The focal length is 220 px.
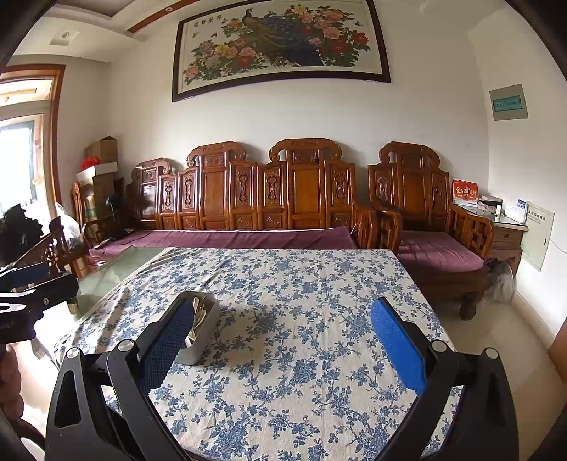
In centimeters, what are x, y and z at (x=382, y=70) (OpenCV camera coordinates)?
(77.3, -130.3, 116.8)

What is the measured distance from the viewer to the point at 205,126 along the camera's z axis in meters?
1.551

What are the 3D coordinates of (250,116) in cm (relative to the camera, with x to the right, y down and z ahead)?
(-24.8, -94.5, 148.6)

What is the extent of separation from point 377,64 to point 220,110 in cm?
131.6

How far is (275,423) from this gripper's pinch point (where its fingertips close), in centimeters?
30.1

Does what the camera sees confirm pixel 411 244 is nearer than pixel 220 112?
Yes

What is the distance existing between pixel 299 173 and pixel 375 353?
1327 mm

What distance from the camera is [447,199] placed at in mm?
1326

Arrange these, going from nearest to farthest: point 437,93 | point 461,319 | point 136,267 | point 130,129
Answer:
point 136,267
point 461,319
point 437,93
point 130,129

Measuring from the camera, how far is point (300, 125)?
1.459m

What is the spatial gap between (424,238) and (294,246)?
0.865 m

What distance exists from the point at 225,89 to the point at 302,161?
2.929 ft

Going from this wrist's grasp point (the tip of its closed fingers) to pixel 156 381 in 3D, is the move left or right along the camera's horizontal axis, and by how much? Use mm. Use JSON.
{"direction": "left", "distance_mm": 54}

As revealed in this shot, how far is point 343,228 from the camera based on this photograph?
4.858 feet

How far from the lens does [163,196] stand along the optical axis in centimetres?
171.8

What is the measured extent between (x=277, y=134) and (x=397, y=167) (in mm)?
928

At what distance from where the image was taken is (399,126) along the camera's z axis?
1.322 m

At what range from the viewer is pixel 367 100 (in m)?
1.303

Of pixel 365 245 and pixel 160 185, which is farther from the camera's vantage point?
pixel 160 185

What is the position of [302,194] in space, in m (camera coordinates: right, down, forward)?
(0.147, -0.318, 1.529)

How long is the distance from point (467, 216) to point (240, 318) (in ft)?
4.943

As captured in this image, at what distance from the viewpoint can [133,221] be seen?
179.1 cm

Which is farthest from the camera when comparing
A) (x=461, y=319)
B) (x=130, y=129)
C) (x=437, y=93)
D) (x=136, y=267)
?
(x=130, y=129)

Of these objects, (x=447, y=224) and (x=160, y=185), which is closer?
(x=447, y=224)

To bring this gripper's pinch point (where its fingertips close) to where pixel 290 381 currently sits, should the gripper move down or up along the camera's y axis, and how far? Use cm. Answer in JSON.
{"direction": "down", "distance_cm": 23.4}

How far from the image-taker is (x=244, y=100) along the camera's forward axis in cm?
144.3

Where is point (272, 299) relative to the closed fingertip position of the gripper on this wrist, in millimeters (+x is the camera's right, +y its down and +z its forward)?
(-28, 138, 485)
